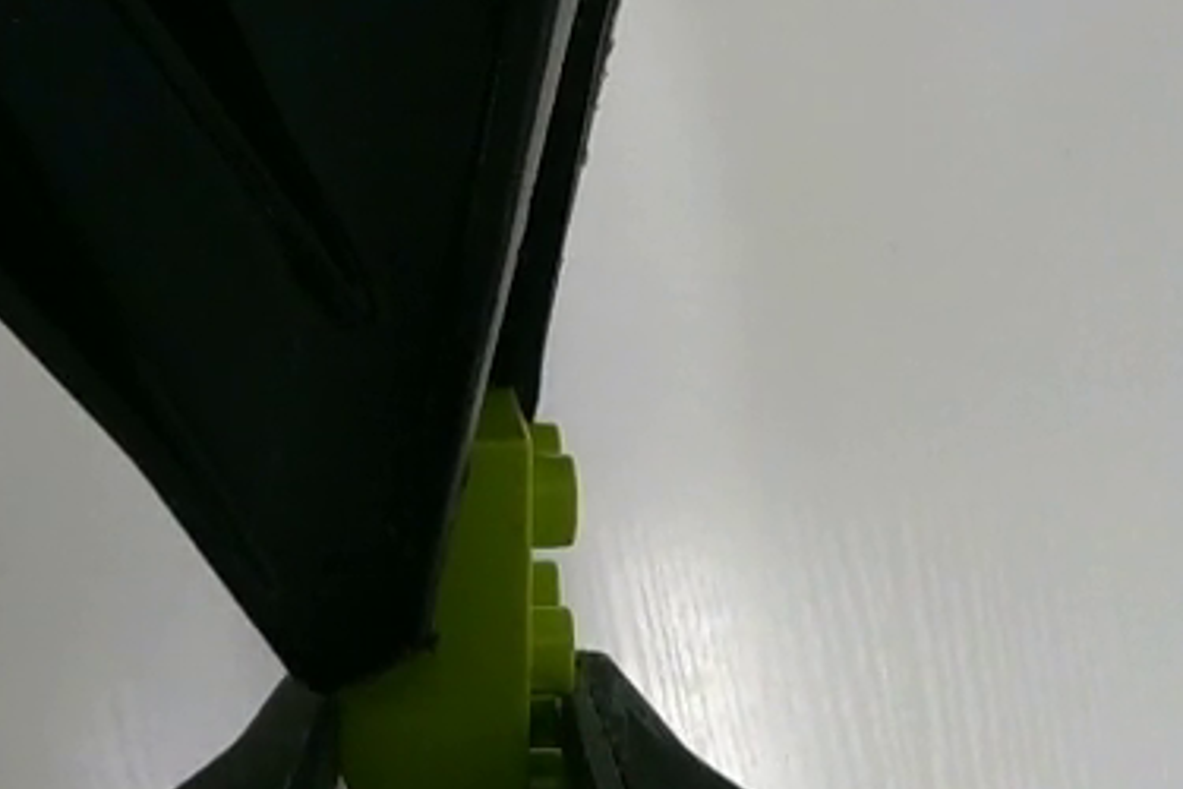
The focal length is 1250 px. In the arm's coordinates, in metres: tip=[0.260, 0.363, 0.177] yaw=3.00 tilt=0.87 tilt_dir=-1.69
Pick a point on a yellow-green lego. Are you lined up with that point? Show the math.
Yellow-green lego: at (449, 777)
Going straight down, the gripper lands at: (460, 672)
Gap right in the image ~ 0.000 m
Gap up in the image ~ -0.007 m
Image right, in the arm's axes = (cos(yaw), sin(yaw)) = (cos(3.00), sin(3.00)) = (-0.990, 0.141)
Image up, in the arm's axes = (-sin(yaw), cos(yaw)) = (-0.141, -0.990)
Move = gap right * image right + gap up * image up = 0.000 * (-0.990, 0.141) + (-0.007) * (-0.141, -0.990) = (0.001, 0.007) m
Goal = tip + move = (0.260, 0.363) + (0.001, 0.007) = (0.261, 0.370) m
Length of the move = sqrt(0.001**2 + 0.007**2) = 0.007 m
Lined up (within 0.02 m)? 0.007 < 0.02, so yes
